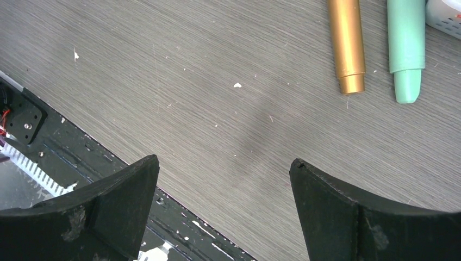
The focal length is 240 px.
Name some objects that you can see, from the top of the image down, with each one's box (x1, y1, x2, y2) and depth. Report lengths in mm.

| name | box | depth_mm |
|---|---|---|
| mint green marker | [387, 0, 426, 104] | 247 |
| bronze metallic marker | [328, 0, 365, 95] | 262 |

